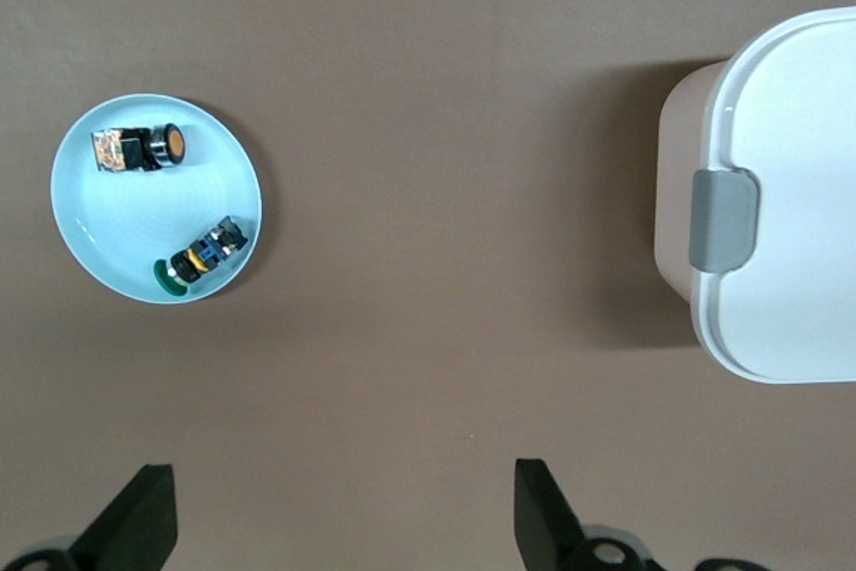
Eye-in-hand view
Seen from the wrist camera, the light blue plate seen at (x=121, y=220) is offset from the fingertips by 22.9 centimeters left.
Along where the gripper points, the separation between its tips and the light blue plate is 36.0 centimeters.
In my own camera frame, to point at the light blue plate I have to go up.
